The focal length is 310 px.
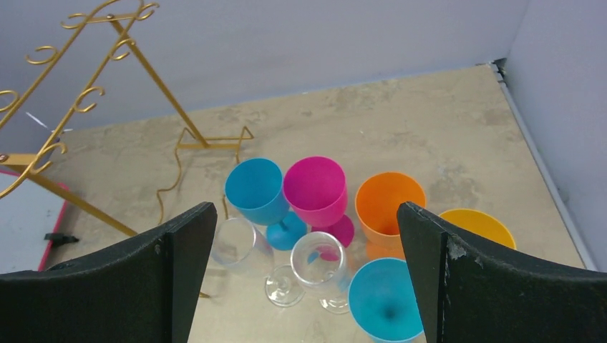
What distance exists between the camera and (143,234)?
10.3 centimetres

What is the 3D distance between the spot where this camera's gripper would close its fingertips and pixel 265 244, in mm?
222

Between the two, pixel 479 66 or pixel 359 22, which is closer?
pixel 359 22

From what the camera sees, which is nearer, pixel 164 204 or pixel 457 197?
pixel 457 197

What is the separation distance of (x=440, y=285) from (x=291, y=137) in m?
0.586

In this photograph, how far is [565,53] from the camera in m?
0.479

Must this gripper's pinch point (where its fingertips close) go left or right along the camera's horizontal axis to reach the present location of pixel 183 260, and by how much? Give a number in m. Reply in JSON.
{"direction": "left", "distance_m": 0.044}

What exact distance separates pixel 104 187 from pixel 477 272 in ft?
2.681

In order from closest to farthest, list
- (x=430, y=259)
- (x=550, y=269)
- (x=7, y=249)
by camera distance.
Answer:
(x=550, y=269), (x=430, y=259), (x=7, y=249)

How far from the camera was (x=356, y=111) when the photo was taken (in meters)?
0.672

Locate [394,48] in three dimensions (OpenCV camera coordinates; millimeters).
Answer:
(179, -269, 648)

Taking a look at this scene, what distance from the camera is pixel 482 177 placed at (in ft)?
1.745

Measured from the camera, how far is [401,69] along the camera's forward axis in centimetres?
69.1

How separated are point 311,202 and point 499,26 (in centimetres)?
51.9

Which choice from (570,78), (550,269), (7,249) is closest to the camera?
(550,269)

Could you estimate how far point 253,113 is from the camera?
736 mm

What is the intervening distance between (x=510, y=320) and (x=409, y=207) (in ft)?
0.232

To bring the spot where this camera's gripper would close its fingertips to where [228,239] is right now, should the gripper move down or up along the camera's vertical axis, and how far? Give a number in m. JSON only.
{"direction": "down", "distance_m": 0.056}

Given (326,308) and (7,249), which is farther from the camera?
(7,249)

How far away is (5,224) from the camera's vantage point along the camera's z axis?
0.586 meters

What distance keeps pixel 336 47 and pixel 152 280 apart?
2.100 ft

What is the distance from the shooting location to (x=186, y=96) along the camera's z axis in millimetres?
762

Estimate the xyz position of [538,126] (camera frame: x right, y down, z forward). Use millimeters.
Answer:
(424, -94, 569)

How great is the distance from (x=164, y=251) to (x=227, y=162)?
23.29 inches

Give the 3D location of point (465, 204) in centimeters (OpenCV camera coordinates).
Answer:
(25.9, 4.6, 51.4)

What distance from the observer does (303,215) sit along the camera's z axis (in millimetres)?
394

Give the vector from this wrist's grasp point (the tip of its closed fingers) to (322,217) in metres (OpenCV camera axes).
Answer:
(0.018, 0.037, 0.247)
